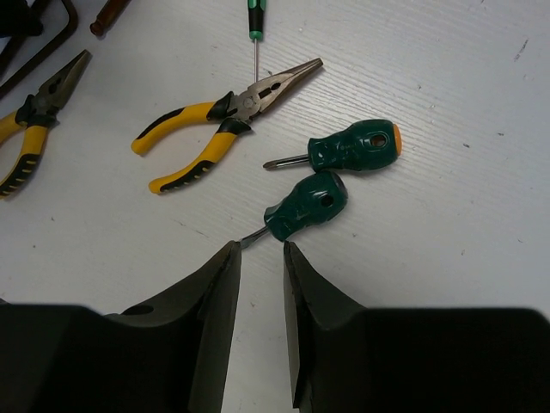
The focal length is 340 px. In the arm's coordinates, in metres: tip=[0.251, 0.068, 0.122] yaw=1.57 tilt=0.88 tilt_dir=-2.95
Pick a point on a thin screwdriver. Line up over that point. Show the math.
Thin screwdriver: pixel (254, 29)
Where the gripper would land: (295, 231)
Offset right in the picture ≈ -0.034 m
Offset up in the picture ≈ 0.149 m
Picture right, in the arm's axes = (cos(yaw), sin(yaw)) = (cos(1.57), sin(1.57)) = (0.001, 1.000)
Picture up, in the arm's axes = (-sin(yaw), cos(yaw)) = (-1.000, 0.001)
Move = offset right · picture right + offset up · picture up = -0.034 · (0.001, 1.000) + 0.149 · (-1.000, 0.001) = (-0.149, -0.034) m
New position = tip + move = (0.251, 0.068) + (-0.149, -0.034) = (0.102, 0.034) m
Distance to move = √((-0.149)² + (-0.034)²) = 0.153 m
Lined up before moving (within 0.02 m)? 0.153 ≥ 0.02, so no
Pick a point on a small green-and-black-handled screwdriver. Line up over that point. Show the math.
Small green-and-black-handled screwdriver: pixel (369, 145)
Where the gripper would land: (295, 231)
Offset right in the picture ≈ 0.049 m
Offset up in the picture ≈ 0.057 m
Picture right, in the arm's axes = (cos(yaw), sin(yaw)) = (cos(1.57), sin(1.57)) = (0.001, 1.000)
Picture up, in the arm's axes = (-sin(yaw), cos(yaw)) = (-1.000, 0.001)
Move = offset right · picture right + offset up · picture up = 0.049 · (0.001, 1.000) + 0.057 · (-1.000, 0.001) = (-0.057, 0.049) m
New position = tip + move = (0.251, 0.068) + (-0.057, 0.049) = (0.194, 0.117) m
Distance to move = √((-0.057)² + 0.049²) = 0.075 m
Lined up before moving (within 0.02 m)? 0.075 ≥ 0.02, so no
